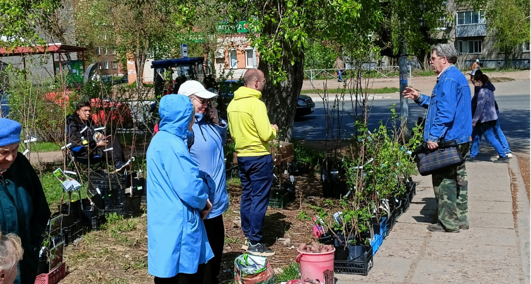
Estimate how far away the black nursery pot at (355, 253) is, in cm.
513.7
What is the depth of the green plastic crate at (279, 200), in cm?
764.5
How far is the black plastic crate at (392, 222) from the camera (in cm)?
646.5
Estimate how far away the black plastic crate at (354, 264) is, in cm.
509.8
